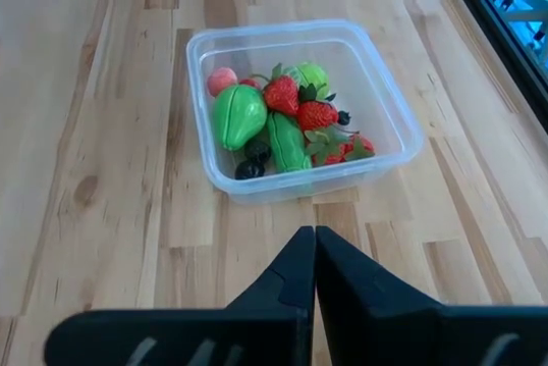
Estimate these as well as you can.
### To find the tupperware in the image after spotting the toy produce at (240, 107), should I look left or right?
Options: left | right
right

### If the tupperware is going to bump into the toy produce by moving sideways, it has to move which way in the picture, left or right?
Options: left | right
left

### If this photo were rotated 180 degrees, which would then sit nearer the top edge, the dark berry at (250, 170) or the tupperware?
Options: the tupperware | the dark berry
the dark berry

